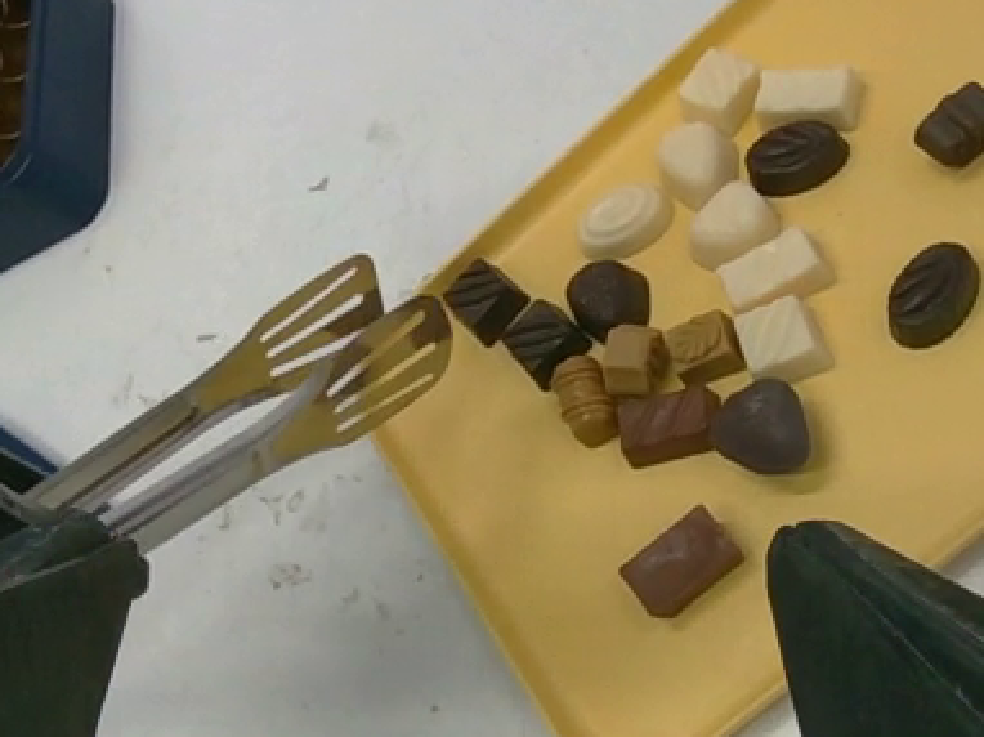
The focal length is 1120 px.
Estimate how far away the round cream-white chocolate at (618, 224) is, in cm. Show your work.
True size ≈ 3.8 cm
Opposite edges: (579, 244), (669, 199)
Size in the image = √((669 - 579)² + (244 - 199)²) = 101 px
Depth = focal length · true size / size in the image = 1120 · 3.8 / 101 = 42.1 cm
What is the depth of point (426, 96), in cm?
52.8
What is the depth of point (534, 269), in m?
0.46
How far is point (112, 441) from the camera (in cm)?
35.5
